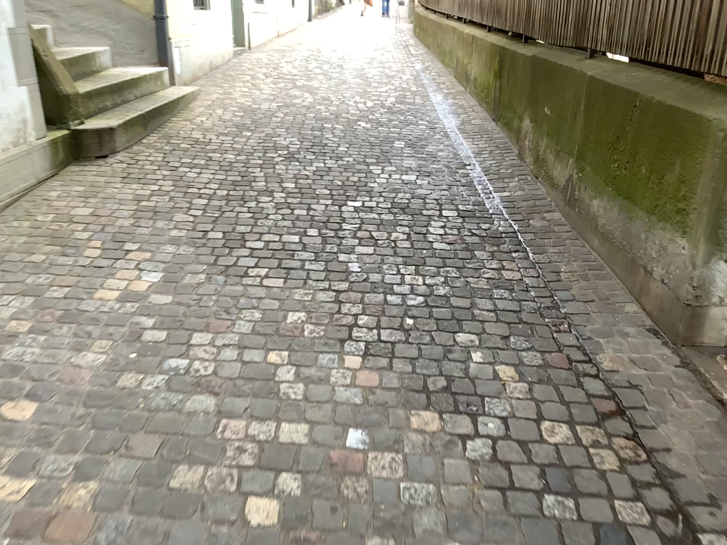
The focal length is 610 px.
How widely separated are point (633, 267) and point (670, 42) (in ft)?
3.48

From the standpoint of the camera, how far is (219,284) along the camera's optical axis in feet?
9.22

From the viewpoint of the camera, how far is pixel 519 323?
2.62 metres

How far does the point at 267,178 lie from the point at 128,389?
7.77 ft

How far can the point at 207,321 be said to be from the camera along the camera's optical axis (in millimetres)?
2508

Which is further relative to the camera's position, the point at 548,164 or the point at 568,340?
the point at 548,164

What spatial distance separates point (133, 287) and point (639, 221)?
2.31m

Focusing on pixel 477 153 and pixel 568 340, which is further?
pixel 477 153

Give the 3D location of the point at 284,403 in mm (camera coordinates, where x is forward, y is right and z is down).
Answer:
(2053, -249, 441)

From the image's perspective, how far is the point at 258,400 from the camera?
6.75 feet

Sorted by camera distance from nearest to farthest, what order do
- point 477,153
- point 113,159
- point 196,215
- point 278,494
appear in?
point 278,494 < point 196,215 < point 113,159 < point 477,153

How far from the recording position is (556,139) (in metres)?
3.92

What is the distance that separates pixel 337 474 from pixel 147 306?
4.08ft

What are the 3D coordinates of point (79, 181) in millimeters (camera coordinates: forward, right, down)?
(3924, -1799, -590)

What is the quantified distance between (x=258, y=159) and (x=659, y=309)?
9.99 feet

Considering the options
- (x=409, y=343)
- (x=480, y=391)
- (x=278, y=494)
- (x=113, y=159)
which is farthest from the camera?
(x=113, y=159)

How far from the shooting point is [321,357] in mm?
2309

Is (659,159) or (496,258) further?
(496,258)

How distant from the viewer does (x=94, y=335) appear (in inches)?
92.9

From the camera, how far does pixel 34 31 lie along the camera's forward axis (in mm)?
3996

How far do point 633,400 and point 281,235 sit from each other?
6.41ft

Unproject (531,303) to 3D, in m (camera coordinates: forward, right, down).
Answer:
(2.79, 0.80, 0.14)

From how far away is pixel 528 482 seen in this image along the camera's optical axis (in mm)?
1791
